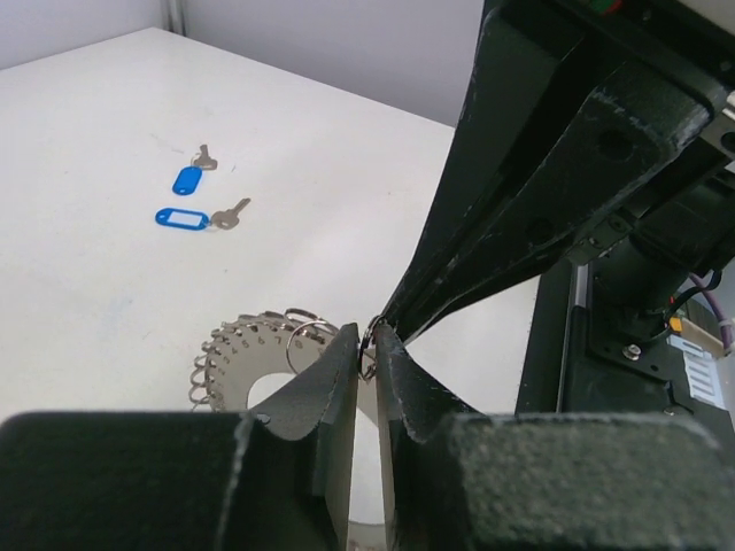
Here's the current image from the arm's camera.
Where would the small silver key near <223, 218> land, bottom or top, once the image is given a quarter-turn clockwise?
top
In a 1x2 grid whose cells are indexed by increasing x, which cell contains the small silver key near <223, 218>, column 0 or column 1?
column 0
